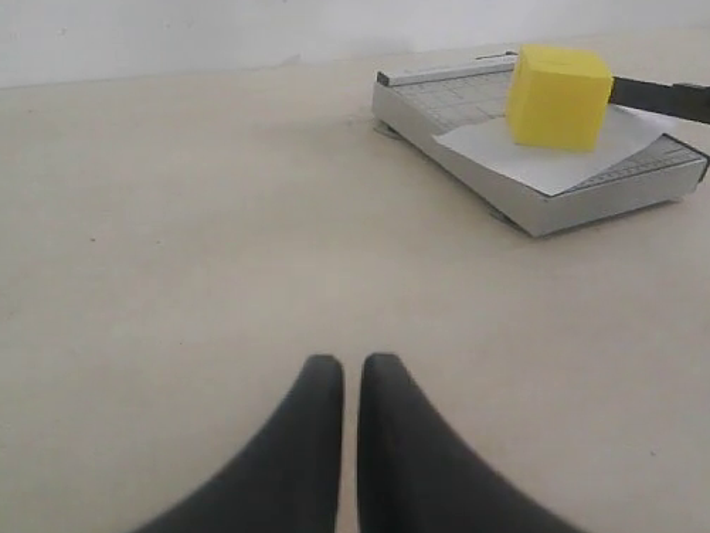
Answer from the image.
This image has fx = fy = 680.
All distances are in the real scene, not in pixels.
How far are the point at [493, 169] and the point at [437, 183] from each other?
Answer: They're about 2.4 inches apart.
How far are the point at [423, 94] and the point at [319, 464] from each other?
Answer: They're about 21.6 inches apart.
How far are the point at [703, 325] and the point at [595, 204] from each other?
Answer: They're about 4.5 inches apart.
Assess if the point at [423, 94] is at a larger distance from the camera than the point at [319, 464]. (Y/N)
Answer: Y.
